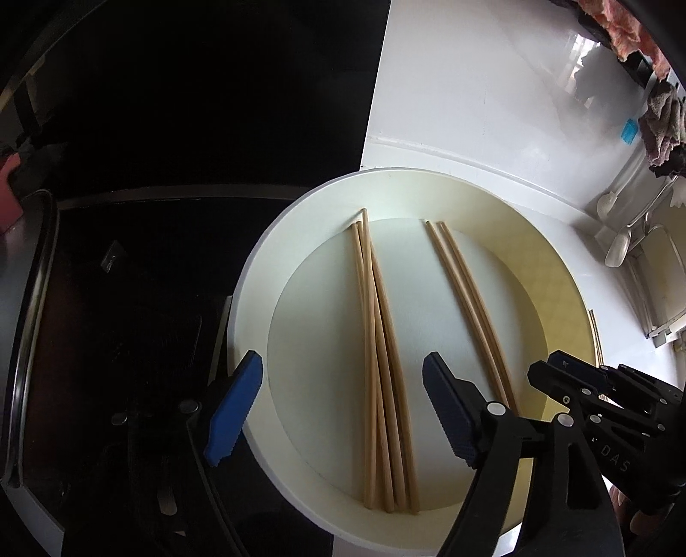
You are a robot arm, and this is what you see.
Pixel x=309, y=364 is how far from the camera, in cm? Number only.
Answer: 18.0
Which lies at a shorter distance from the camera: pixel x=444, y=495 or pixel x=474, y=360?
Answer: pixel x=444, y=495
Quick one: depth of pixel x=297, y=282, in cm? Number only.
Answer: 21.0
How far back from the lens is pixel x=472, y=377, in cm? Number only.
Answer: 18.6
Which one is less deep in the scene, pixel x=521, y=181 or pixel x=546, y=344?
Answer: pixel x=546, y=344
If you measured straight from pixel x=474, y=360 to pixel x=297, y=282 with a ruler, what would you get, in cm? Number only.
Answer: 16.0
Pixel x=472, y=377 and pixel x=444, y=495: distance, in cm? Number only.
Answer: 9.9
